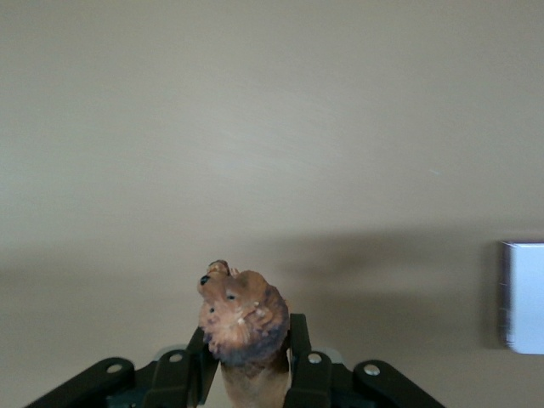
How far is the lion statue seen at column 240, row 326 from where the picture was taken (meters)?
~0.118 m
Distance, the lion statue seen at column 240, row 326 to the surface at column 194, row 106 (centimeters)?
~20.9 cm
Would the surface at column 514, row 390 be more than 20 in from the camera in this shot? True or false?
false
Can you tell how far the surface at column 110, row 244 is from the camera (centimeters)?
~29.2 cm
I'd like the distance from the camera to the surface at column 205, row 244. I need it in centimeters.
~28.2 cm
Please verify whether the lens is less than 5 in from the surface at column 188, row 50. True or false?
false
